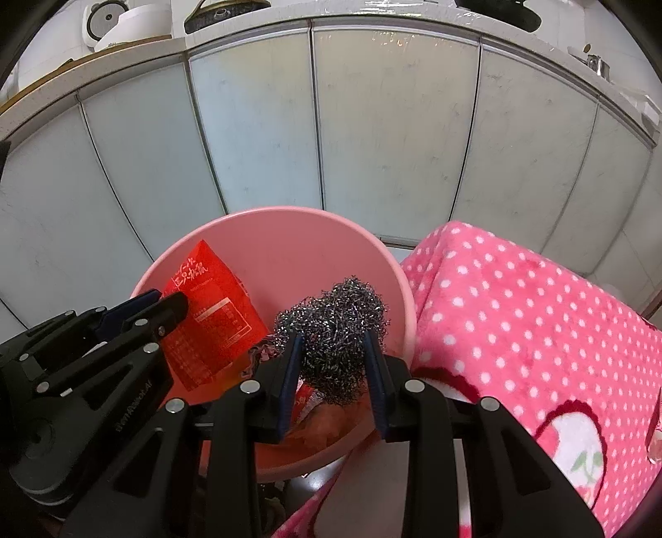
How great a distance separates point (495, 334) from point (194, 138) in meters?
0.84

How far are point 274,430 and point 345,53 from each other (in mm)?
661

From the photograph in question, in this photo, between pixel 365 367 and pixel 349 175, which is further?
pixel 349 175

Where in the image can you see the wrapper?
[211, 298]

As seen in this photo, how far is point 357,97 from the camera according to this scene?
51.0 centimetres

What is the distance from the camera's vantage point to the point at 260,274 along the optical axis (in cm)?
27.2

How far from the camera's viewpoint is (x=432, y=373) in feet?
0.41

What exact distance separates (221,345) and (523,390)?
0.20m

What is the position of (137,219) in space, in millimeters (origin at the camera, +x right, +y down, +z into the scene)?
(-481, -130, 488)

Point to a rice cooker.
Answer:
(123,25)

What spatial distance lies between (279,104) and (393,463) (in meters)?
0.72

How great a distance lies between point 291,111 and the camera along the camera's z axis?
56.7cm

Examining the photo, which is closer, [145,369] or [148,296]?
[145,369]

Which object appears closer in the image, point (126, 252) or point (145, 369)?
point (145, 369)

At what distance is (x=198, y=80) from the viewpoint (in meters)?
0.50

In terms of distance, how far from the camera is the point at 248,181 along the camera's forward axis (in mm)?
763

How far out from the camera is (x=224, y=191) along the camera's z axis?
2.667 feet

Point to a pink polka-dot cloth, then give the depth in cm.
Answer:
(516, 298), 15.2 cm

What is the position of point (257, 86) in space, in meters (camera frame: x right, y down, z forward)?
(-0.195, -0.488, 0.519)

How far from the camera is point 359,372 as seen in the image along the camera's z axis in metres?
0.11
